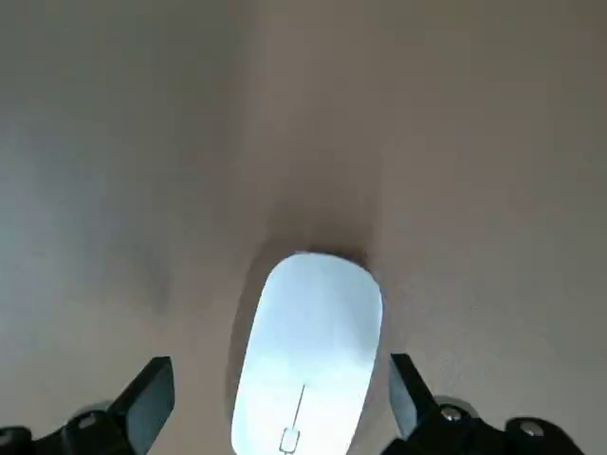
(1) Roughly how far is the spot at (478, 210) from the spot at (222, 215) in the actual scene?
Solution: about 12.2 cm
(2) Does the white mouse located at (306, 350) fall at a range of less than 24 cm from the camera?
Solution: yes
(3) what depth is the spot at (222, 215) at
Solution: about 17.6 cm
(4) Q: distance between the spot at (421, 99) and the white mouse located at (306, 350)?
Solution: about 12.6 cm
(5) The spot at (158, 367) closer than the spot at (345, 143)?
Solution: yes
(6) If I'm looking through this camera, how far away is the spot at (567, 110)?
Solution: about 16.9 cm
